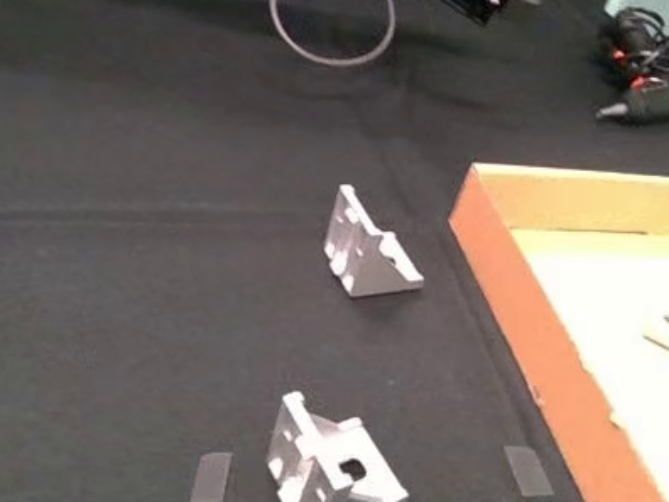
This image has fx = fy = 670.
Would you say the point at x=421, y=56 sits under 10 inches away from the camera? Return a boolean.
False
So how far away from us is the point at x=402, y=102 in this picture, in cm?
The depth is 46.4 centimeters.
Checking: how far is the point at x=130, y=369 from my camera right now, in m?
Its depth is about 0.253 meters.
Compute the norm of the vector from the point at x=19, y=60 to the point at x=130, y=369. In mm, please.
It comes to 242 millimeters.
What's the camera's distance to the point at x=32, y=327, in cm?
The depth is 25.7 centimeters.
